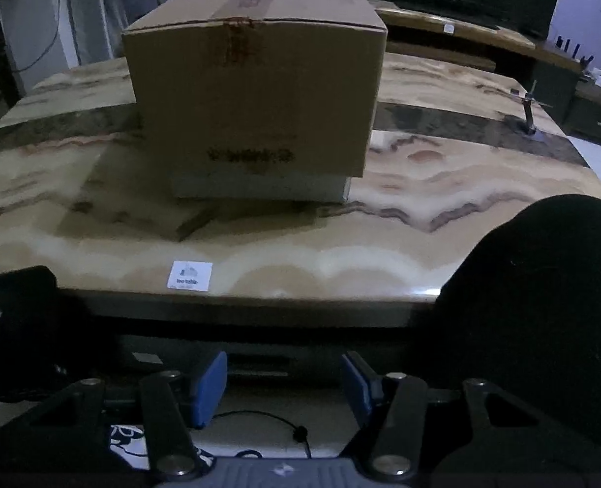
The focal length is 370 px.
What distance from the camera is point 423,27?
1378 mm

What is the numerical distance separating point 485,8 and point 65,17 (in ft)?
6.681

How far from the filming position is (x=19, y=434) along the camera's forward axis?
0.050 meters

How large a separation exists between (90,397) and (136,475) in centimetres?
3.4

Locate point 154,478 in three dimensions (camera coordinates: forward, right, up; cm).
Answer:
(4.9, -2.4, -3.9)

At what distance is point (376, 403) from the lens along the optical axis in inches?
3.52

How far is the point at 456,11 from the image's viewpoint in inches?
57.42

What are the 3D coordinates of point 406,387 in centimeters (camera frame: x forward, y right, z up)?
(8.7, 2.8, -3.7)

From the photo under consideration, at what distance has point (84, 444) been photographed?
5.2 centimetres

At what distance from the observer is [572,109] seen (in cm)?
159.9

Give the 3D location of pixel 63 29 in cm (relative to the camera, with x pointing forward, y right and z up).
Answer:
(123.3, -107.9, 103.8)

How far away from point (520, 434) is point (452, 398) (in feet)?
0.086

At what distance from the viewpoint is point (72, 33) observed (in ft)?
4.246

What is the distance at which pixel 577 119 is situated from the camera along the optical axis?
1640 mm

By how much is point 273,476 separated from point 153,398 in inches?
1.61

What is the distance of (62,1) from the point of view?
3.742 feet

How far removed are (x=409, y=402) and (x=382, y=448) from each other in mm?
22

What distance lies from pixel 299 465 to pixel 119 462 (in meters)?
0.032
